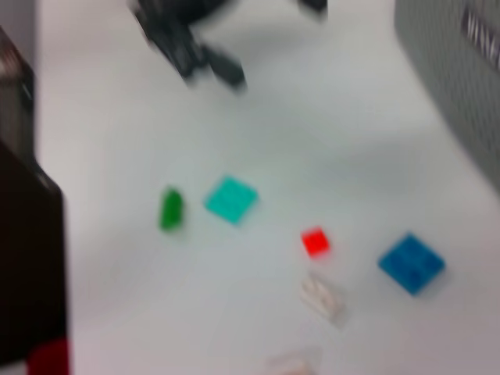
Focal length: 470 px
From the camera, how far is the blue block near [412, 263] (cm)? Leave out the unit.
31.2
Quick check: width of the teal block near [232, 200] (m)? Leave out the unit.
0.032
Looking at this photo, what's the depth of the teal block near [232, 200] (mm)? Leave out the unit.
359
